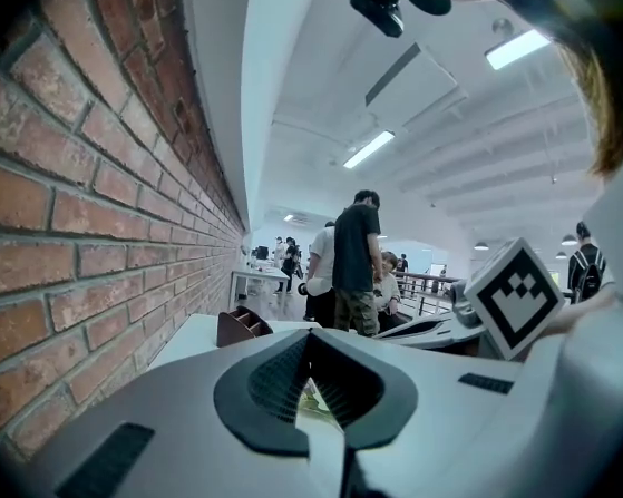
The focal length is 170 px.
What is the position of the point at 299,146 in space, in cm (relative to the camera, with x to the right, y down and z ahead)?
(-21.0, -179.7, 267.3)

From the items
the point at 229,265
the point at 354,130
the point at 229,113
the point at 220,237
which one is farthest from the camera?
the point at 354,130

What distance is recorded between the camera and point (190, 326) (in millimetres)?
500

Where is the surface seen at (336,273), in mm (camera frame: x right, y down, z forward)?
(187, 188, 1266)

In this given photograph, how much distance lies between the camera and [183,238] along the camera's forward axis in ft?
1.550

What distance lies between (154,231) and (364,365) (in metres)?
0.458

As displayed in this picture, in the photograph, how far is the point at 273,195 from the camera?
331.3 centimetres

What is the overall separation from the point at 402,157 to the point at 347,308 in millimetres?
3215

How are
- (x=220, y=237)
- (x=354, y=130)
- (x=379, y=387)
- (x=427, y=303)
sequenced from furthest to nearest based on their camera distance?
(x=427, y=303) → (x=354, y=130) → (x=220, y=237) → (x=379, y=387)

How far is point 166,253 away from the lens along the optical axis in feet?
1.217

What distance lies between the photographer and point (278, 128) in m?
2.144

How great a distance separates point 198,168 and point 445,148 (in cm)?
376.3

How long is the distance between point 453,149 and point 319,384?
12.916 feet

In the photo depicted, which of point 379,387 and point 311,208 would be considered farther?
point 311,208

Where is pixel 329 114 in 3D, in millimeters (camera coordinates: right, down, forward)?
(253, -1877, 1968)

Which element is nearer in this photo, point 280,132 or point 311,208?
point 280,132

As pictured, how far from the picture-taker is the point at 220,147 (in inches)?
20.20

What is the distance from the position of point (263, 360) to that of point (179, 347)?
530mm

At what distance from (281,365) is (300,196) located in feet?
11.707

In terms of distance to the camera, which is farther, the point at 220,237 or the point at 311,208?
the point at 311,208

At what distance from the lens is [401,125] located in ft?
5.451

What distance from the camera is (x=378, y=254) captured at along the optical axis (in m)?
1.144

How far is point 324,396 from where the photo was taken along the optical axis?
8.4 centimetres
